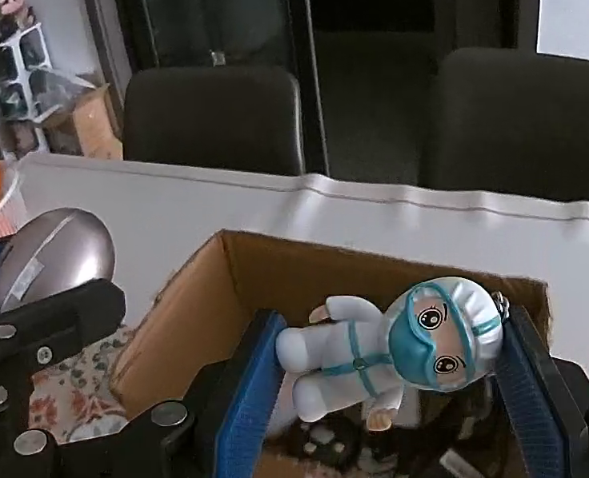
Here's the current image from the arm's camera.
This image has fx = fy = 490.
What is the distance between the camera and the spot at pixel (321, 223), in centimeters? About 60.3 centimeters.
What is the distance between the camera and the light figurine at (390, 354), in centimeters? About 10.1 centimeters.
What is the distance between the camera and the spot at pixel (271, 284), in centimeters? About 37.2 centimeters.
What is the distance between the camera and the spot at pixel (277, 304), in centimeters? About 38.5 centimeters.
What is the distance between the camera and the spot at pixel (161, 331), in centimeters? About 31.5 centimeters.
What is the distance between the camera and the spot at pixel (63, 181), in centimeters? About 79.5 centimeters.
